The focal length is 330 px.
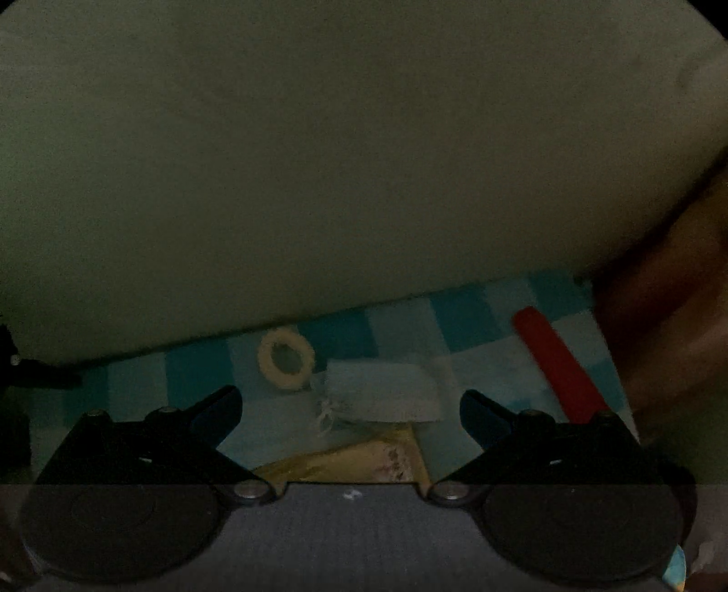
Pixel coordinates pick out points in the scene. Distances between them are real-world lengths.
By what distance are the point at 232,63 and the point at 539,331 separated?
30.3 centimetres

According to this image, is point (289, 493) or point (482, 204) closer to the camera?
point (289, 493)

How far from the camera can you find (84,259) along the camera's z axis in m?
0.140

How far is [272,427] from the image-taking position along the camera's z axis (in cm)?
23.4

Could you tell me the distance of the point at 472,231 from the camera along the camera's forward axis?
0.729 feet

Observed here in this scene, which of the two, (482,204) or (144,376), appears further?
(144,376)

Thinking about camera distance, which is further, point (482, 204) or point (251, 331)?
point (251, 331)

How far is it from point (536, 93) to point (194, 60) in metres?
0.149

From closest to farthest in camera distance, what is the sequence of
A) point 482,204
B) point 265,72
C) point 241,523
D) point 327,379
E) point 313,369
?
point 241,523
point 265,72
point 482,204
point 327,379
point 313,369

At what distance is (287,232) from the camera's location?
17.6 centimetres

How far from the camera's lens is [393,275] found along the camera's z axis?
249 mm

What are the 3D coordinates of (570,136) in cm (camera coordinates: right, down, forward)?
(12.9, -10.4, 15.0)

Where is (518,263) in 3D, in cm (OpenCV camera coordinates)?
(15.6, -4.5, 29.0)

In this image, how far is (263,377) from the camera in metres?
0.251

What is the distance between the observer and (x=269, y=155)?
12.9 cm

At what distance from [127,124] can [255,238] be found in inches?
3.72

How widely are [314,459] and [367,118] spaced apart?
0.168 meters

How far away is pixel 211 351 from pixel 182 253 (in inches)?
4.40

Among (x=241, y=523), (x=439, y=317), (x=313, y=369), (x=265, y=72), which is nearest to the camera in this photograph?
(x=241, y=523)

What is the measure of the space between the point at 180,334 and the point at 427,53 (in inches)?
9.58

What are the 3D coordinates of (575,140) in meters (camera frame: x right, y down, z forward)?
(0.136, -0.104, 0.153)

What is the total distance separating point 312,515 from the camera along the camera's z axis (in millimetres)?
49

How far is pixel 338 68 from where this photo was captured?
100 mm
